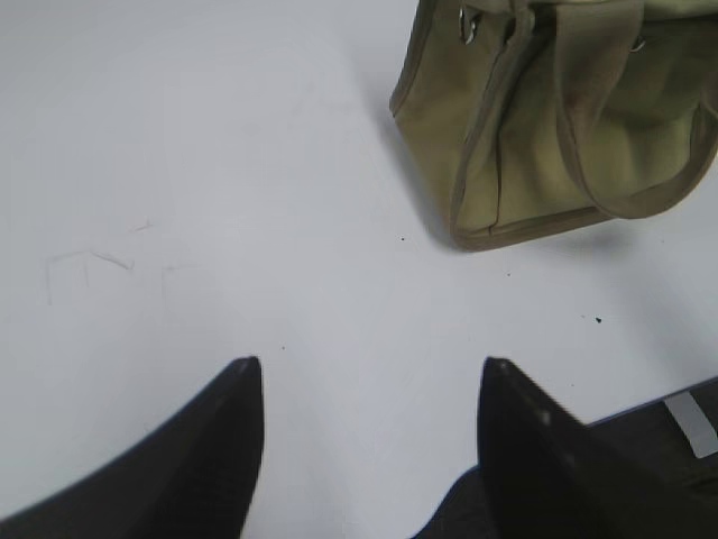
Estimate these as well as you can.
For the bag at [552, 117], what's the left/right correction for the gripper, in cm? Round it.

12 cm to the right

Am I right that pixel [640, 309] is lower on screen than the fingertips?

no

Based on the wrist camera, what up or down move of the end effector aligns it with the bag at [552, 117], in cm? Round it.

3 cm up

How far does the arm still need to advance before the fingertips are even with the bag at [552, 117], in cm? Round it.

approx. 25 cm

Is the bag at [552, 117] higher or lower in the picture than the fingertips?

higher

